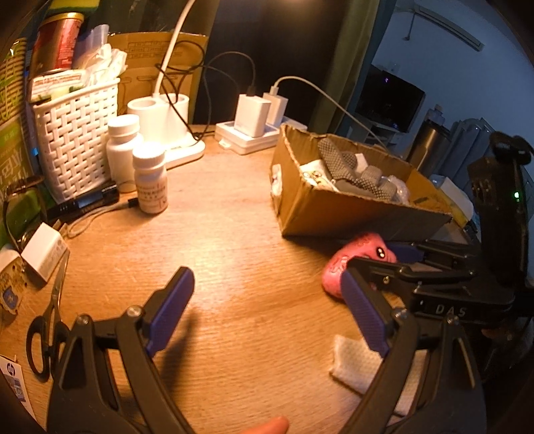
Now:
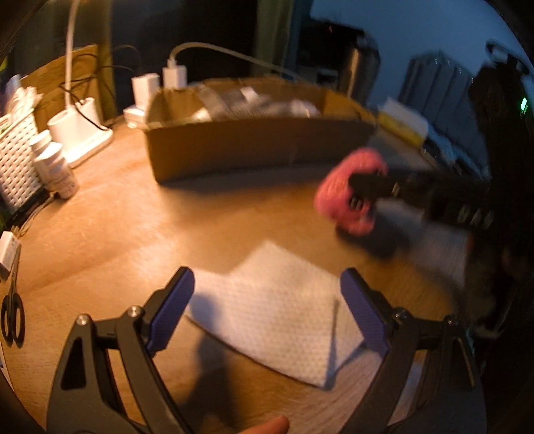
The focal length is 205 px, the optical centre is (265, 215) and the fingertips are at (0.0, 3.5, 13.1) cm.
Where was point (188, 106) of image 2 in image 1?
[304, 151]
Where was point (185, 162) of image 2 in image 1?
[322, 225]
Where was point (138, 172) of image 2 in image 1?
[252, 211]
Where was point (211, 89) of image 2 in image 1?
[334, 145]
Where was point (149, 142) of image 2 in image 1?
[308, 201]
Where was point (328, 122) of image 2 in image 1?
[425, 212]
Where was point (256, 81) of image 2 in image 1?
[366, 146]
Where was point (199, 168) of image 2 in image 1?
[328, 231]
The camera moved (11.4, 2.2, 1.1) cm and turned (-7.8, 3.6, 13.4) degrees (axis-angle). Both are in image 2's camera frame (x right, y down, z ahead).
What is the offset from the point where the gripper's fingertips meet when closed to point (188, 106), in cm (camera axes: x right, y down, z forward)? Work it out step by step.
In image 1: (304, 151)
Lens distortion: too large to triangulate
Depth ≈ 23.4 cm
Right of the camera ≈ -10.4 cm
Down from the camera ≈ -14.8 cm
From the fingertips = (right, down, depth) − fingertips = (-10.4, -14.8, 23.4) − (0.0, 3.5, 13.1) = (-10.4, -18.3, 10.3) cm
Between the fingers? no
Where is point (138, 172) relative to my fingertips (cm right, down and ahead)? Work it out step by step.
In image 1: (252, 211)
Lens distortion: too large to triangulate
Depth ≈ 19.6 cm
Right of the camera ≈ -14.4 cm
Down from the camera ≈ -5.0 cm
From the fingertips = (right, down, depth) − fingertips = (-14.4, -5.0, 19.6) − (0.0, 3.5, 13.1) = (-14.4, -8.5, 6.5) cm
Between the fingers? no
